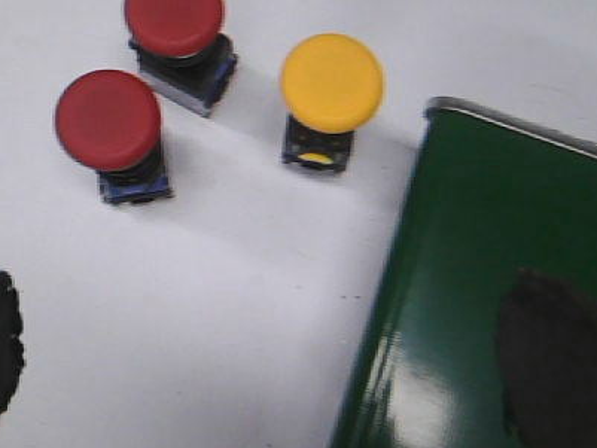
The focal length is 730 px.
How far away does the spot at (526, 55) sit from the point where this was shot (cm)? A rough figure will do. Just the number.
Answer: 35
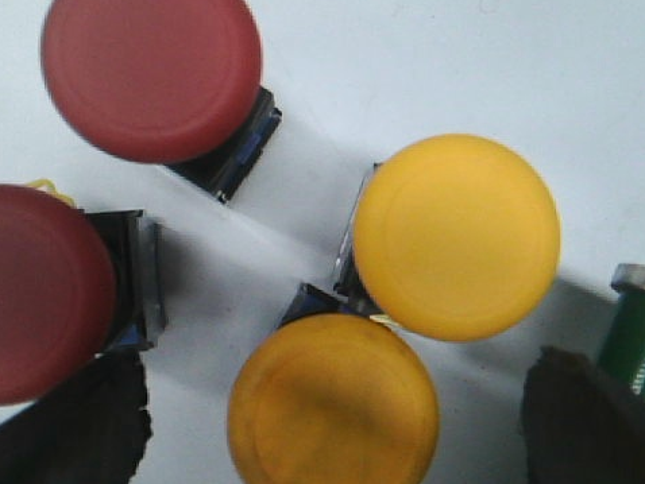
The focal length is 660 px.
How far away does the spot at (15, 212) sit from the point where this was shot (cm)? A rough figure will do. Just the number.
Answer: 11
